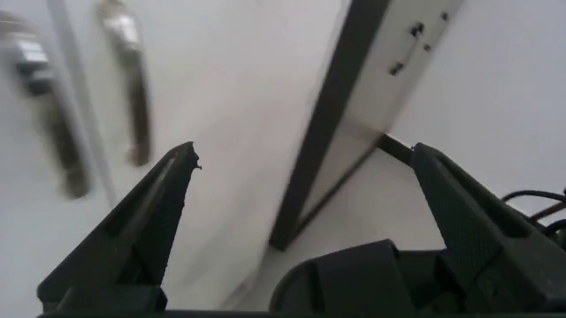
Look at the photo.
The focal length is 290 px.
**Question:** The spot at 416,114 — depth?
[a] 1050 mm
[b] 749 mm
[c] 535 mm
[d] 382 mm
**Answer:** a

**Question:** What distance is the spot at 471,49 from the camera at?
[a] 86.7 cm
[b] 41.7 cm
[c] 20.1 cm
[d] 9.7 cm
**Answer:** a

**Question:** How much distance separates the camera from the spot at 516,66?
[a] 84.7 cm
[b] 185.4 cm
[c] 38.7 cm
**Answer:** a

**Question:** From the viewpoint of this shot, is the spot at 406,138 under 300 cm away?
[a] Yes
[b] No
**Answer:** a

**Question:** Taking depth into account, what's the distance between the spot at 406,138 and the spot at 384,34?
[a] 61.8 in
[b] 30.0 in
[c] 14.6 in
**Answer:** b

